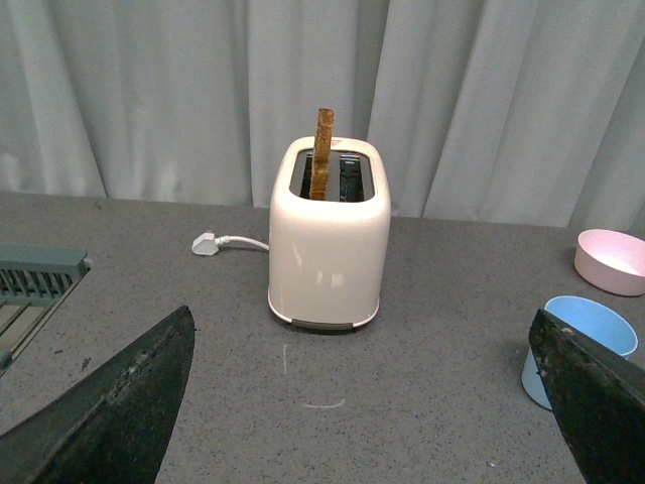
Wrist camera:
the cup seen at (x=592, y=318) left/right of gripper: Right
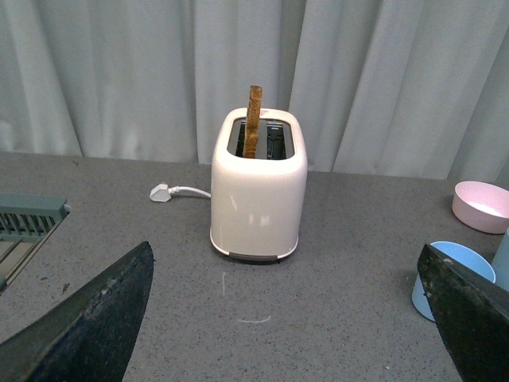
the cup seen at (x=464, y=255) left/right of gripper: Right
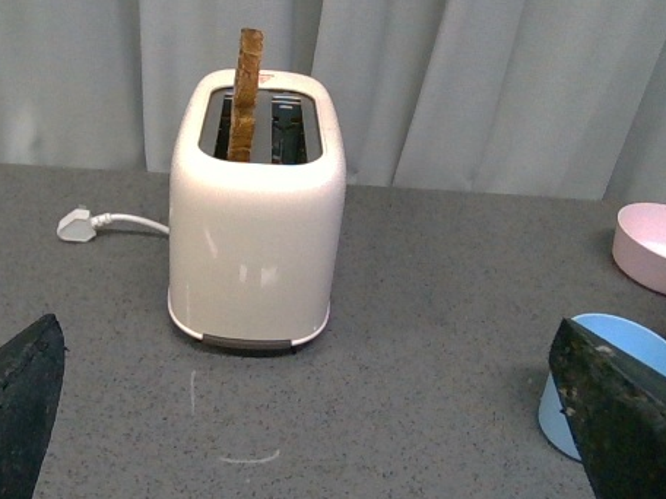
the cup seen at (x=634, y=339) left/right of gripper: Right
